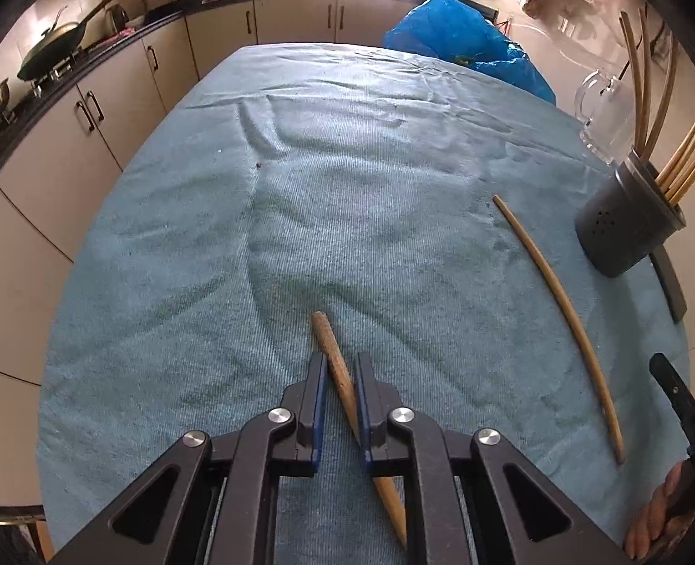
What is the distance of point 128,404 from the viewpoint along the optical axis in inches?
4.02

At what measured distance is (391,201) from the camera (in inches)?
6.85

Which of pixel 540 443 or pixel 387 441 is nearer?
pixel 387 441

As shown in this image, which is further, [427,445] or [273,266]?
[273,266]

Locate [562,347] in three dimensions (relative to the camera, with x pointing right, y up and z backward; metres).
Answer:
(0.141, -0.041, -0.140)

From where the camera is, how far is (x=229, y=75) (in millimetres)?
258

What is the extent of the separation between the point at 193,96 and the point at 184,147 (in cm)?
11.6

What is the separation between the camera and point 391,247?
15.8 centimetres

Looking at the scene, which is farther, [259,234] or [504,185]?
[504,185]

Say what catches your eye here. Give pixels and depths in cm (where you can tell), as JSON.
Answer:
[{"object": "blue cloth", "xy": [342, 189], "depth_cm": 17.5}, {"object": "wooden chopstick", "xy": [331, 344], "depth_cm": 12.9}, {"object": "dark grey utensil holder", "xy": [629, 226]}, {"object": "blue plastic bag", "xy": [461, 43]}]

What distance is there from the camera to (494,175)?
0.662 ft

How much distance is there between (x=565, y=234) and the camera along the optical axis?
0.605ft

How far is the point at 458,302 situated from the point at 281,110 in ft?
0.720

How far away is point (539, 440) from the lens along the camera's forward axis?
0.370 feet

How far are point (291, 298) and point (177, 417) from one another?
85mm

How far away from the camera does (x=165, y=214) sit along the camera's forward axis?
156mm

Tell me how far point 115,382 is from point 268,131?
211 millimetres

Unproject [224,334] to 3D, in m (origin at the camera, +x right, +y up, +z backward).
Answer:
(-0.061, -0.025, -0.127)
